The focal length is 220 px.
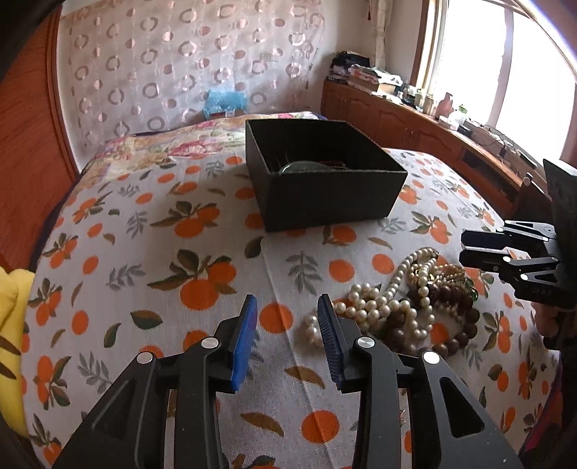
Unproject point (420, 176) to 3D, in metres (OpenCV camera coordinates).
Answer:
(0.212, -0.111, 0.298)

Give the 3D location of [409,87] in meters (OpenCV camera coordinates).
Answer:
(1.011, -1.315, 1.293)

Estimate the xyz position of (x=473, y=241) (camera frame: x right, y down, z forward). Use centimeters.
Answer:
(19.5, -0.5, 17.3)

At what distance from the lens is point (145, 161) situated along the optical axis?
0.838m

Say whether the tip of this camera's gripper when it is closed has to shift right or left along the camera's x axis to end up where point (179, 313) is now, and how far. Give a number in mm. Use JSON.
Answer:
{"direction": "left", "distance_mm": 72}

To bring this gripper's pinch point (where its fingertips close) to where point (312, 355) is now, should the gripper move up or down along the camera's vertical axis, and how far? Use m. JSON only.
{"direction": "down", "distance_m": 0.031}

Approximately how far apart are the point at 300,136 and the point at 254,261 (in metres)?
0.168

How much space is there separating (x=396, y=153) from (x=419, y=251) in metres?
0.248

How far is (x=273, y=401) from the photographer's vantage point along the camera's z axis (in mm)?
101

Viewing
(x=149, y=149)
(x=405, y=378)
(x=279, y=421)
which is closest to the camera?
(x=405, y=378)

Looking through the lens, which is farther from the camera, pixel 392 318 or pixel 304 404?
pixel 392 318

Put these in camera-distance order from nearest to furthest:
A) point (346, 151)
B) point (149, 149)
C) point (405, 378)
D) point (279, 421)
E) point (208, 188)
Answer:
1. point (405, 378)
2. point (279, 421)
3. point (208, 188)
4. point (346, 151)
5. point (149, 149)

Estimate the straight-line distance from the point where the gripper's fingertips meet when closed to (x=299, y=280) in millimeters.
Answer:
29

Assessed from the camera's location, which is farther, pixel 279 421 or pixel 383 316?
pixel 383 316

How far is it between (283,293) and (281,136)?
18.4 centimetres

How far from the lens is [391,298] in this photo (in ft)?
0.453

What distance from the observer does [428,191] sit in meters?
0.269

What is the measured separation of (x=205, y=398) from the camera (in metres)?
0.050

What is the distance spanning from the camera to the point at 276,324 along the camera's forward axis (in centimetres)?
13.3

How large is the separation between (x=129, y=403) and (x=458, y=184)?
0.487 m

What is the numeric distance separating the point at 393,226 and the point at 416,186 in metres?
0.121

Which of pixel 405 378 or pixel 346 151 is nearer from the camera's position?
pixel 405 378

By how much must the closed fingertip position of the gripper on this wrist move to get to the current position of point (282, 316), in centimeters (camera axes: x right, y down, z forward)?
(-0.4, 1.1, 0.7)

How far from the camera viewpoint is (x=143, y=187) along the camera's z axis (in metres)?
0.217

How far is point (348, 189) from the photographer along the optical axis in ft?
0.553

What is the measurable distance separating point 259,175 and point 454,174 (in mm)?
414

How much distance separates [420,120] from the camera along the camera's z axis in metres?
1.081
